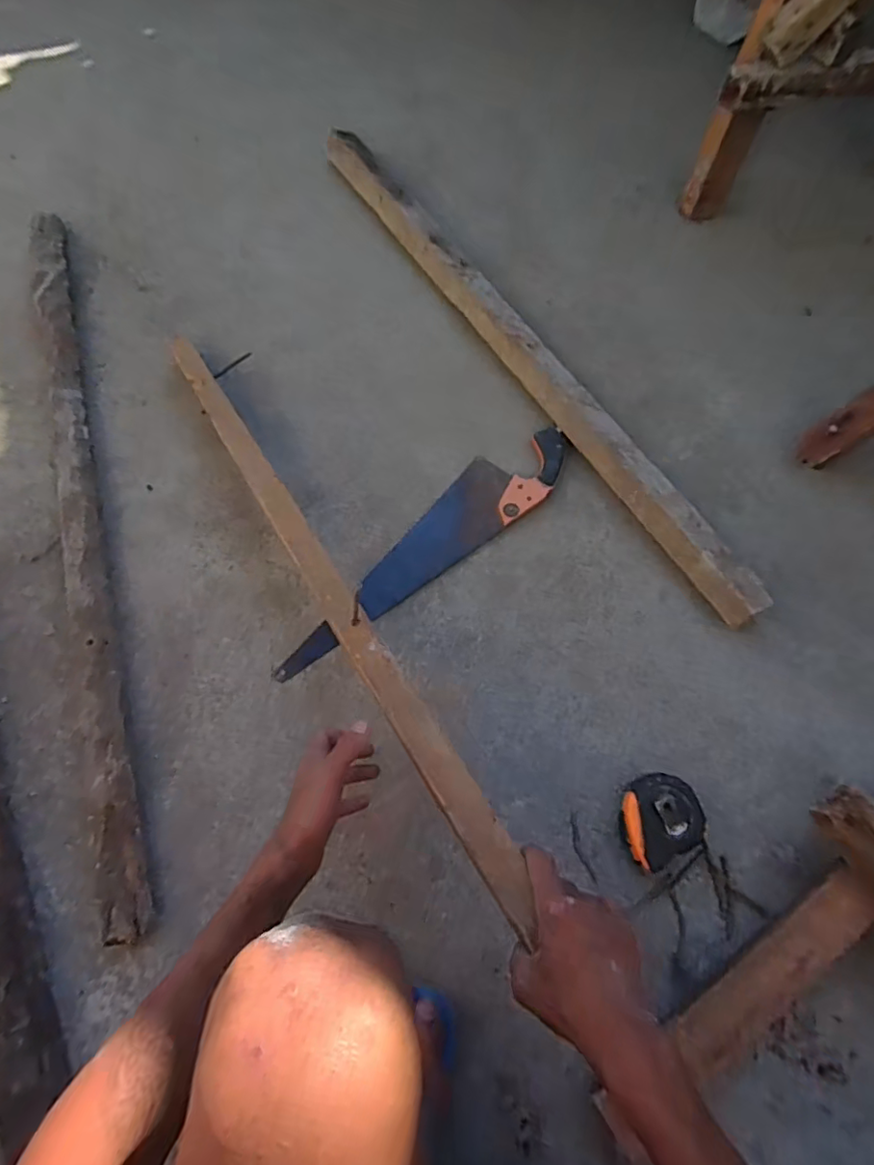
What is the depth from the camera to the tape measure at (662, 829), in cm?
58.6
